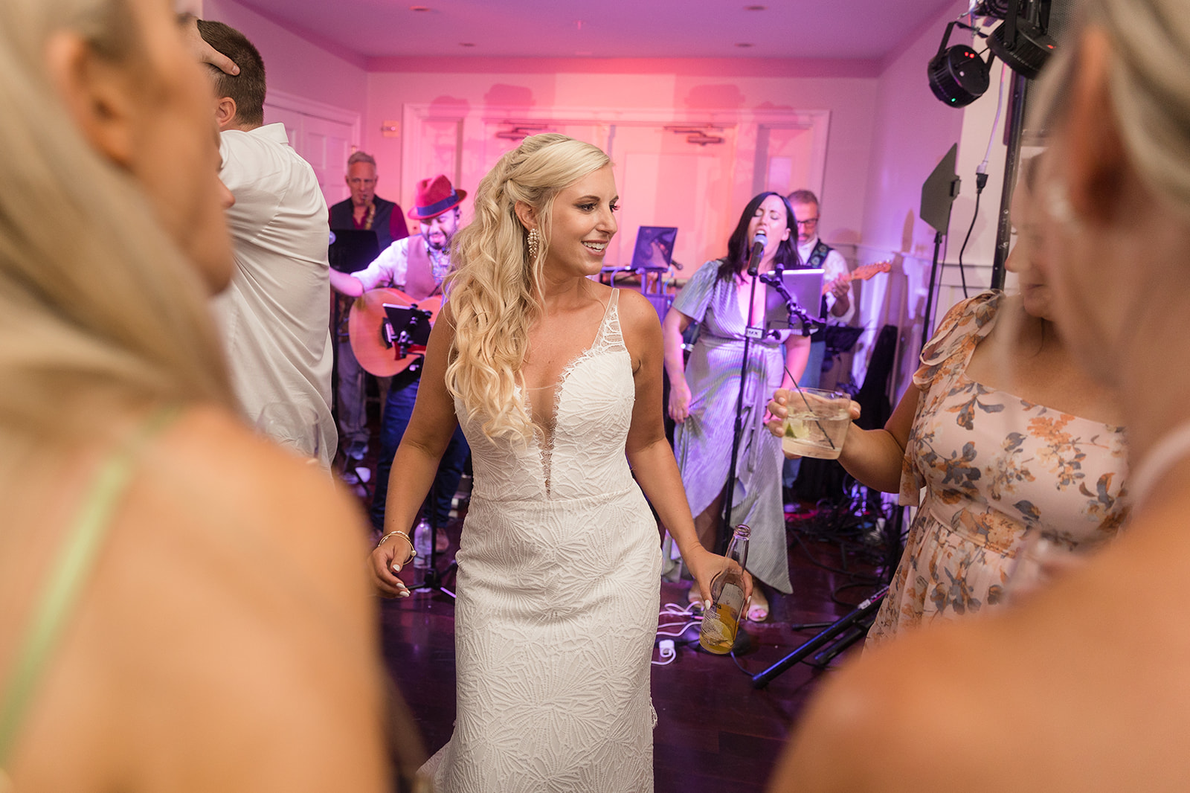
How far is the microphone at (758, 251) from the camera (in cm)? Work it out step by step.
Opposite edges: (763, 231), (750, 275)
Actual span across the view ≈ 21.4 cm
Span in the image = sqrt((763 - 750)^2 + (275 - 231)^2) = 46 px
Focal length ≈ 770 px
Depth = focal length * actual span / span in the image = 770 * 21.4 / 46 = 358.2 cm
